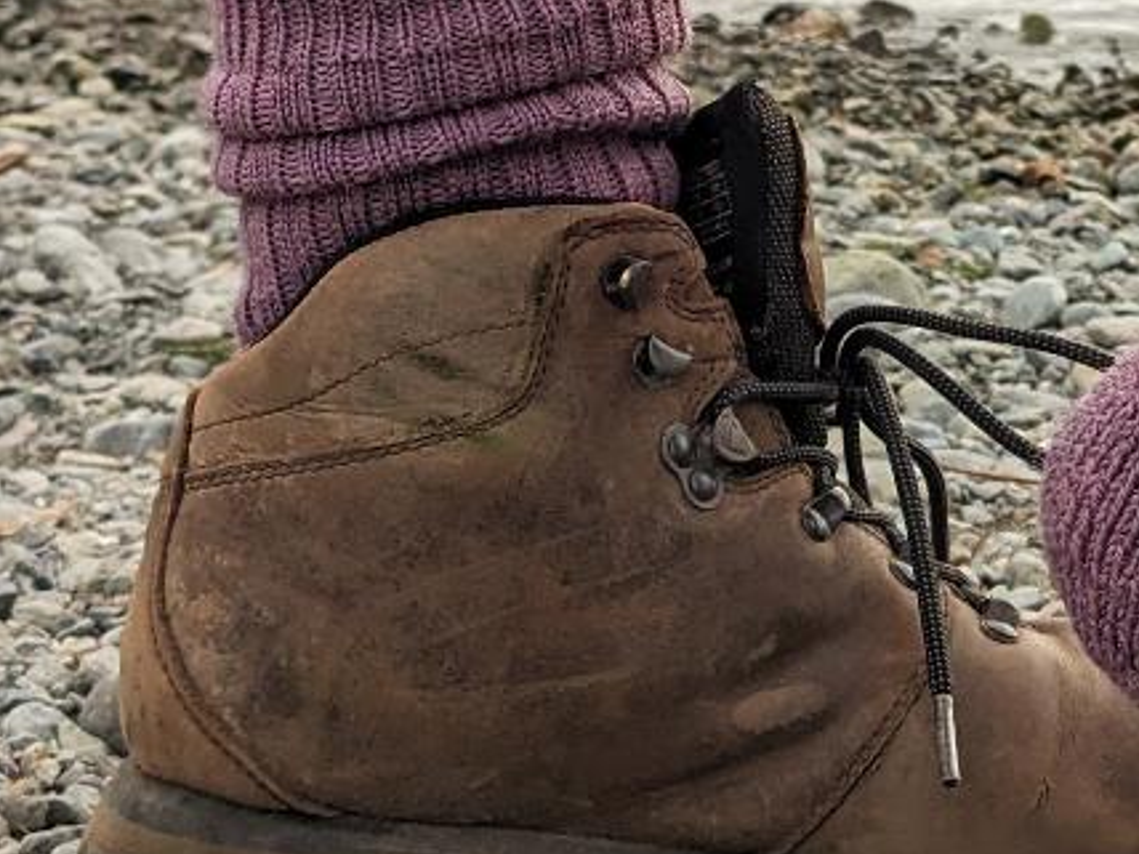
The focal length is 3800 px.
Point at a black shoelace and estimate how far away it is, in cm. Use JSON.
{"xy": [908, 458], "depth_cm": 80.7}
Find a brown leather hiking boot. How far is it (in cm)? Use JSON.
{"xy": [629, 618], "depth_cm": 77.6}
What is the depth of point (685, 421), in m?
0.780
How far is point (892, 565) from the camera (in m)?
0.811
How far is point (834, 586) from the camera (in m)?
0.795
